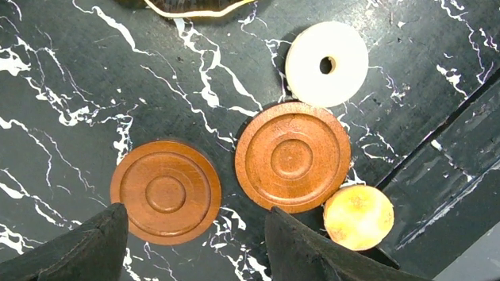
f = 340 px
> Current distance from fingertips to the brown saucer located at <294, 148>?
Approximately 205 millimetres.
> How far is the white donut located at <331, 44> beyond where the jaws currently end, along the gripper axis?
The white donut located at <331, 44> is 176 millimetres ahead.
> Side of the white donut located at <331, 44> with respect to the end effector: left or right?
Should be right.
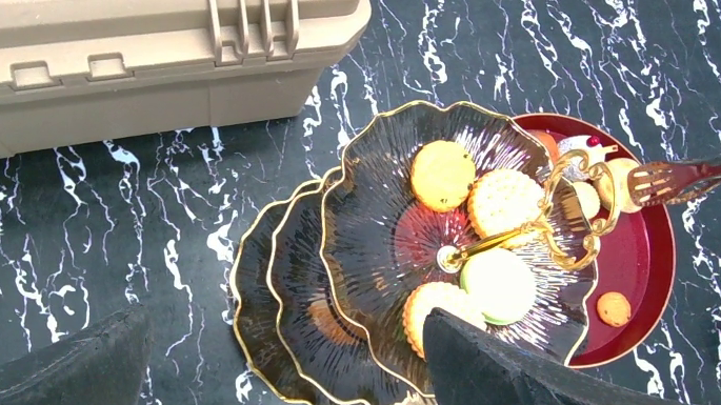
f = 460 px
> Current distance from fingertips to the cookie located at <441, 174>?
Approximately 161 millimetres.
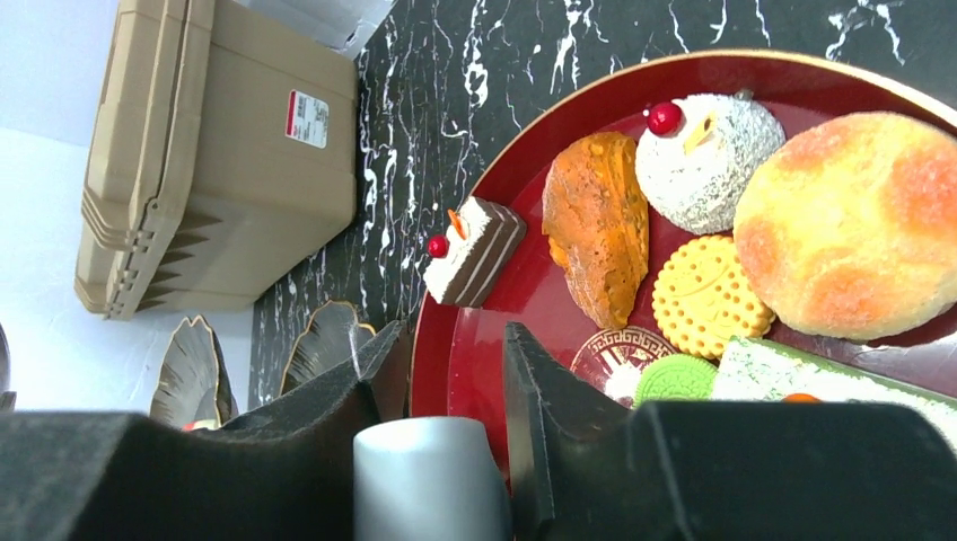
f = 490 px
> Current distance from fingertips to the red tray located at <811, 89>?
Approximately 148 millimetres.
